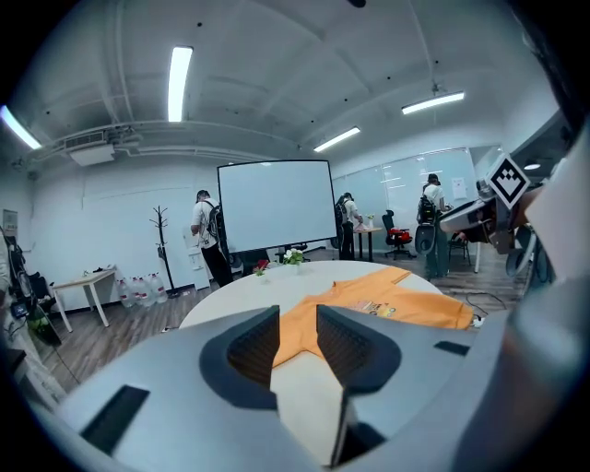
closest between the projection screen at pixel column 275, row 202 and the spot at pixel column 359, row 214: projection screen at pixel column 275, row 202
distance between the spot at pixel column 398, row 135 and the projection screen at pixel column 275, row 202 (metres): 3.73
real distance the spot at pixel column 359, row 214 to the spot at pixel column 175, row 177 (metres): 4.68
